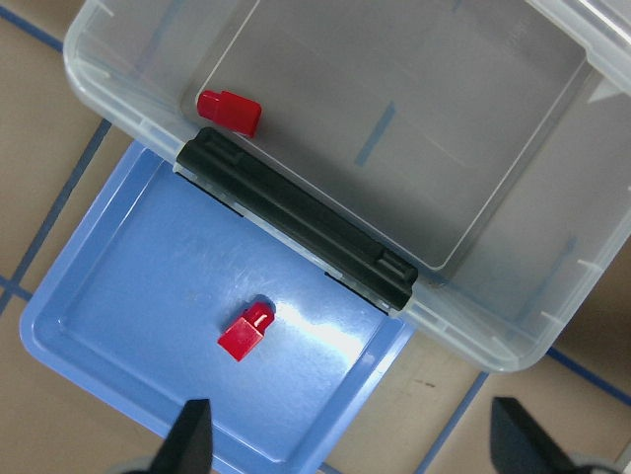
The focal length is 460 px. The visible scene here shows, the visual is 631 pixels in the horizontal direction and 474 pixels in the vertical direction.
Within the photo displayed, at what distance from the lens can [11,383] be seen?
1.558 feet

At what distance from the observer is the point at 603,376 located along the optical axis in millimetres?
502

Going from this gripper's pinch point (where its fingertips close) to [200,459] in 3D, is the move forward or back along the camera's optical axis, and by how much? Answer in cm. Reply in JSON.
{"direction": "back", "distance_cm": 2.9}

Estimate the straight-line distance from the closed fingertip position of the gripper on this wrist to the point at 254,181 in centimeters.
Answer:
17.7

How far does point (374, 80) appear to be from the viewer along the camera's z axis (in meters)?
0.46

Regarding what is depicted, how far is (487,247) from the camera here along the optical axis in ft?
1.59

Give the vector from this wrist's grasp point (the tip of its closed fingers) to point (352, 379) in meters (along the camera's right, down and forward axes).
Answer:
(0.023, 0.093, 0.322)

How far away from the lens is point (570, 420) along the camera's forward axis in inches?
19.85

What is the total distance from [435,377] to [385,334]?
0.255 feet

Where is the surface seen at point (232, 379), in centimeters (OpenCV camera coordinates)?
(-9.3, 15.2, 48.4)

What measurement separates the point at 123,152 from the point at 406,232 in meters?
0.30

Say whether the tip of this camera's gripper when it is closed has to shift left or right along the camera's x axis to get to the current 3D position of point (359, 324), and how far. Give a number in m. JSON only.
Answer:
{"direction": "right", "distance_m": 0.030}

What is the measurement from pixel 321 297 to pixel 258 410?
0.14 meters

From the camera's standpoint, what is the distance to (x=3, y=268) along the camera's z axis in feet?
1.52

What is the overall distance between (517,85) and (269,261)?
314 mm

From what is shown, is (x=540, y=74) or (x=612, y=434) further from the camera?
(x=612, y=434)

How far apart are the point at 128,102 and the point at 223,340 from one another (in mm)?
244

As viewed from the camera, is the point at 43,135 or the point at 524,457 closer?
the point at 524,457

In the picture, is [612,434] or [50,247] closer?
[50,247]

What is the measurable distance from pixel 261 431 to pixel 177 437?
0.40 meters

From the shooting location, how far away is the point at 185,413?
0.435 ft

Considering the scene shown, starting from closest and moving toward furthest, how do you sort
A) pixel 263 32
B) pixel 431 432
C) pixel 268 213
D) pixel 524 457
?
pixel 524 457
pixel 268 213
pixel 263 32
pixel 431 432

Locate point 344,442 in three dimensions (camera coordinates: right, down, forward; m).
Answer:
(0.027, 0.224, 0.496)

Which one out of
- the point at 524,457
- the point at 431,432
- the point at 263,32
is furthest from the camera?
the point at 431,432

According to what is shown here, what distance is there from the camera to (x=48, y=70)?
0.45m

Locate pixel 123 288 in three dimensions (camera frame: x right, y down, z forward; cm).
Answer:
(-20.2, 5.4, 47.0)

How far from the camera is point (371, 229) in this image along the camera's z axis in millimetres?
474
